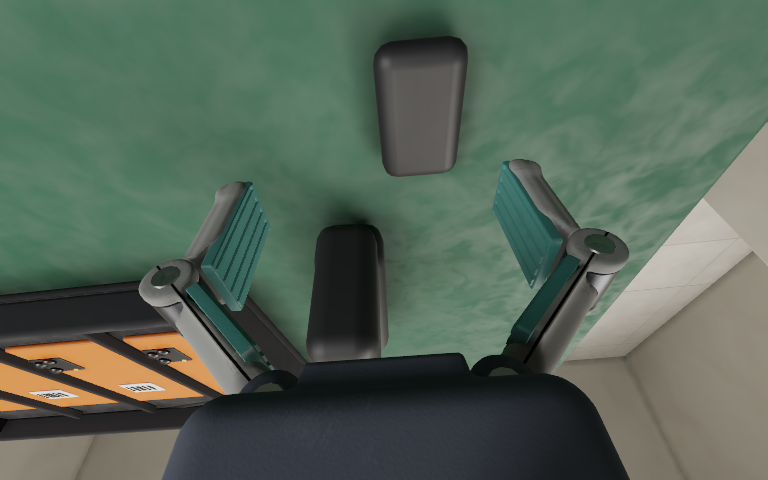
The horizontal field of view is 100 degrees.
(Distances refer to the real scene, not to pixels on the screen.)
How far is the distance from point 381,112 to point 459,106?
5.3 centimetres

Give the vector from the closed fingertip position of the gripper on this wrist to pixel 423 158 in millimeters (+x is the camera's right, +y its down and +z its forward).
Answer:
(32, -43, 112)

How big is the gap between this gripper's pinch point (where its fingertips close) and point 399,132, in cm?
11.1

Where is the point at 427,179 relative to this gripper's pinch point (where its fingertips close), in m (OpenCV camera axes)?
(0.041, -0.036, 0.160)

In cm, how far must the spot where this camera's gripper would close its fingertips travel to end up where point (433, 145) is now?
12.1

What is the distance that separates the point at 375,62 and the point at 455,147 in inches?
3.29

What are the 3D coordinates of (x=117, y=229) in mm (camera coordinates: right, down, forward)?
(-270, -11, 332)

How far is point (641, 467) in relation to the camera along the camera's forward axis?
7.763ft

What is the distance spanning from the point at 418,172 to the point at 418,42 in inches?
3.57

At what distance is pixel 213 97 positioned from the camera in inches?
9.10

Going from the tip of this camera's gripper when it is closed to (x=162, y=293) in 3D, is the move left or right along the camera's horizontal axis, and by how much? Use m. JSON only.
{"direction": "left", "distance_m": 0.058}

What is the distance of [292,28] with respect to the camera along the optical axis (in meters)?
0.20

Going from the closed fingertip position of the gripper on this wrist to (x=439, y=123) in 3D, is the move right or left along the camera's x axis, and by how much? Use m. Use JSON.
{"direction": "right", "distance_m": 0.040}

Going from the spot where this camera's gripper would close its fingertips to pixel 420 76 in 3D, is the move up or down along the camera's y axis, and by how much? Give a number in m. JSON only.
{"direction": "up", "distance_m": 0.082}

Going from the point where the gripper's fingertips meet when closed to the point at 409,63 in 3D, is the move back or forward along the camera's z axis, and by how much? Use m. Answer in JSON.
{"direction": "forward", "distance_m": 0.060}

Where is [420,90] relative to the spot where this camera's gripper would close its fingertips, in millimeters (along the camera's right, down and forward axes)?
(25, -76, 72)

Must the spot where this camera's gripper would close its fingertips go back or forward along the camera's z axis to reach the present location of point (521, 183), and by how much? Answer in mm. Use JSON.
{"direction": "back", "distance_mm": 21}

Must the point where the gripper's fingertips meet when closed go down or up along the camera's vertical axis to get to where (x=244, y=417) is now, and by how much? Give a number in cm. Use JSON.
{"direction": "down", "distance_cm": 4.7}

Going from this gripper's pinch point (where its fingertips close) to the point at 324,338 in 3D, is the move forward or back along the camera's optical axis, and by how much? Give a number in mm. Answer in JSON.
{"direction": "forward", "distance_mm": 93}

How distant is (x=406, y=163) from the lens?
9.86 inches
